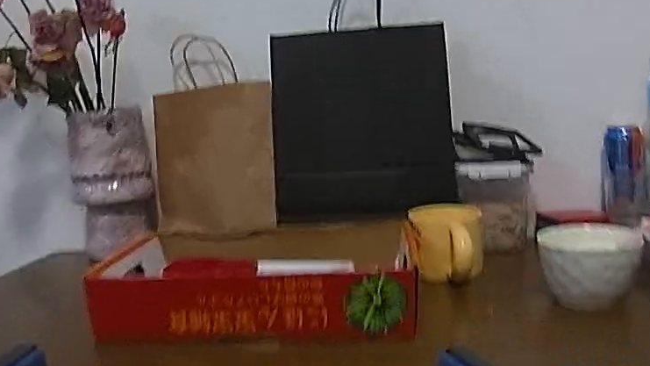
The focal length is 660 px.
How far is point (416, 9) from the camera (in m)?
0.962
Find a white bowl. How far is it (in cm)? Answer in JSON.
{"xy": [590, 261], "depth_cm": 58.5}
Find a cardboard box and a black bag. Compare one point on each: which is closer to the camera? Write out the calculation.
Cardboard box: pixel (132, 301), depth ≈ 63.9 cm
Black bag: pixel (361, 103), depth ≈ 89.8 cm
Depths: 63.9 < 89.8
Closer: cardboard box
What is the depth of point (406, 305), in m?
0.589
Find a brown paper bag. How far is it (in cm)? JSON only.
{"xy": [215, 182], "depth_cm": 101.1}
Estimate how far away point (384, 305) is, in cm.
59.2
